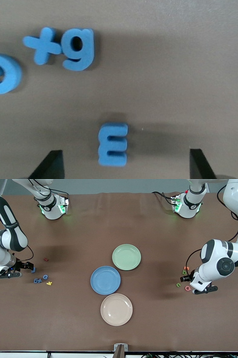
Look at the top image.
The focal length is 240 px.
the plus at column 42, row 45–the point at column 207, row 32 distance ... 12.8 cm
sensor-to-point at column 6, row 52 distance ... 19.5 cm
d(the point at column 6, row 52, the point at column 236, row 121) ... 19.7 cm
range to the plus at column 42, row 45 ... 18.3 cm
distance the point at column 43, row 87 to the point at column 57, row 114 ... 2.6 cm
